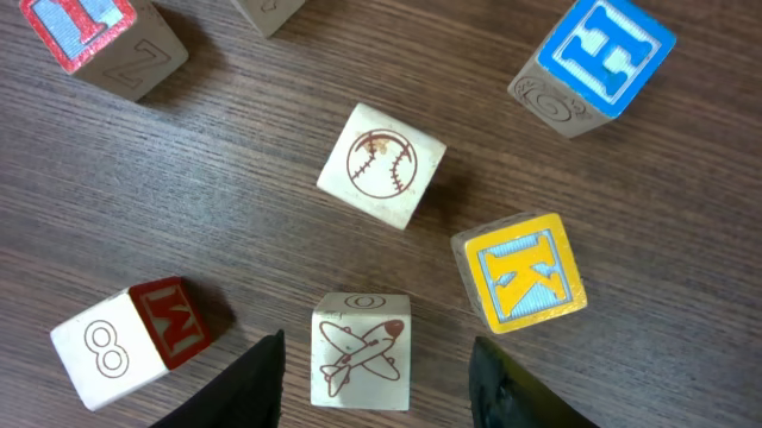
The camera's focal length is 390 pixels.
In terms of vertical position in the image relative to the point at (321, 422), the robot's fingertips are further up.
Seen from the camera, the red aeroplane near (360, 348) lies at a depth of 11.5 centimetres.
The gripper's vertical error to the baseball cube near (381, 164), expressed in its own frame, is 3.6 centimetres up.
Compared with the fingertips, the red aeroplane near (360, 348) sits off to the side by 0.5 centimetres to the left.
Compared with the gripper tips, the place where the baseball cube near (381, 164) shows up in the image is higher.
